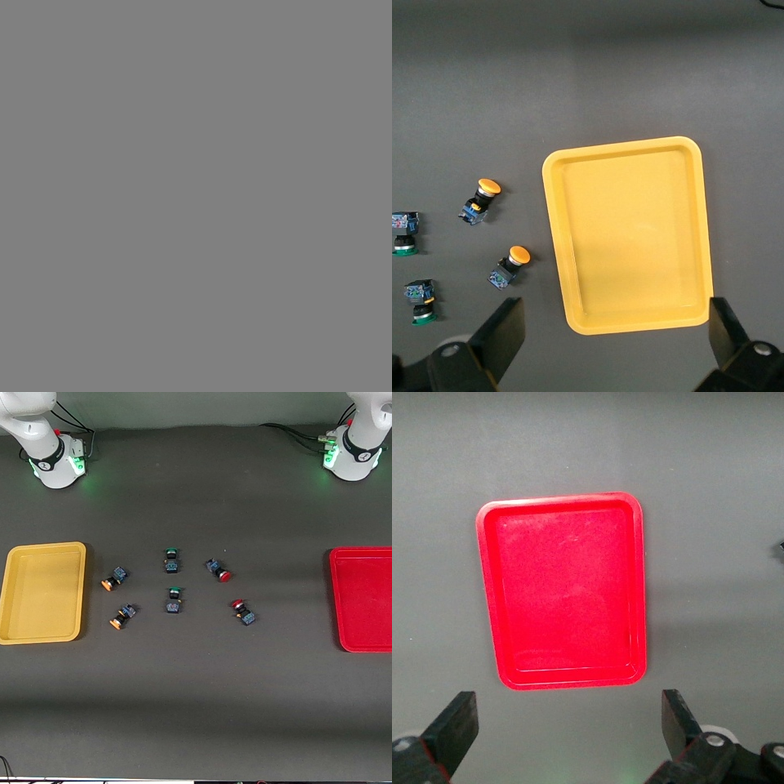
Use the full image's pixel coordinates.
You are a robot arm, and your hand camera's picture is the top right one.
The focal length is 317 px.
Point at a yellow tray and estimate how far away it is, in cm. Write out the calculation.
Location: (629, 237)
Edge pixels: (619, 143), (640, 331)
Size in the image = √((640 − 619)² + (331 − 143)²) = 189 px
Physical size ≈ 33.5 cm
Distance = focal length × physical size / size in the image = 317 × 33.5 / 189 = 56.2 cm
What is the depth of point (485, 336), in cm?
11.7
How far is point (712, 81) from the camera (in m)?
0.523
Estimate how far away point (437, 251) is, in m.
0.598
